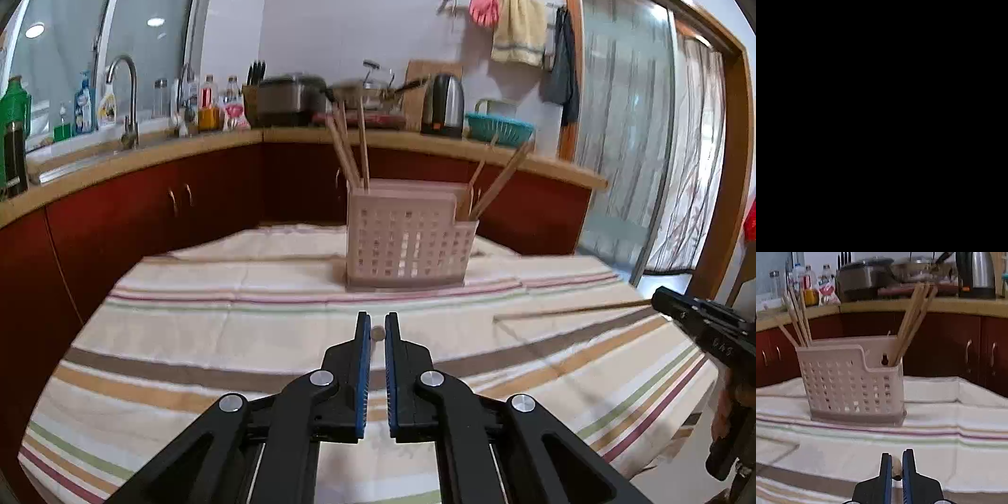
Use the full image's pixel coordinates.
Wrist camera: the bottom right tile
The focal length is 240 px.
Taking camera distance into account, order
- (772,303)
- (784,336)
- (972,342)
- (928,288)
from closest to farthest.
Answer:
(928,288), (972,342), (784,336), (772,303)

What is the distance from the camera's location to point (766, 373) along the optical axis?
936 millimetres

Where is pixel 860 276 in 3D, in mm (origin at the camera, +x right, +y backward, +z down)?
(-116, -1173, -523)

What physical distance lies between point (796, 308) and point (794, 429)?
8.78 inches

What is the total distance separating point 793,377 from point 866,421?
28.04 inches

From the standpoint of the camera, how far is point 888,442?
1.219 feet

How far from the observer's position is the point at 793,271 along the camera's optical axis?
54.68 inches

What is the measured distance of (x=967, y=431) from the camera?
37.3 cm

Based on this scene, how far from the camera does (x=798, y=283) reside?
1393 mm

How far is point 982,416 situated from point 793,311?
0.396 m

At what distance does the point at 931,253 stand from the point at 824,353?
80.7 centimetres

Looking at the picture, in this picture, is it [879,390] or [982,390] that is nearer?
[879,390]

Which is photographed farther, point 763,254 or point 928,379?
point 763,254

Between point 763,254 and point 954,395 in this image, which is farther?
point 763,254

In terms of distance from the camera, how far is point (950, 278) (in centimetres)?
108.7

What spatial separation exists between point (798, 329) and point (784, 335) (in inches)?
24.36

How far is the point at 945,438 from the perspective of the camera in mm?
362

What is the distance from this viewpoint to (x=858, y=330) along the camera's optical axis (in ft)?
3.601

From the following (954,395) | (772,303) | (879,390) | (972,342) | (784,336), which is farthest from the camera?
(772,303)

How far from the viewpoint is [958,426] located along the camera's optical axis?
38.6 cm

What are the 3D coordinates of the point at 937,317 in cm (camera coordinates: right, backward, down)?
(18.0, -76.2, -20.0)

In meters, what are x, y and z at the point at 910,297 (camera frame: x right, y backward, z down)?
(0.114, -0.974, -0.340)

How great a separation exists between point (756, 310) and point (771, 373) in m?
0.647
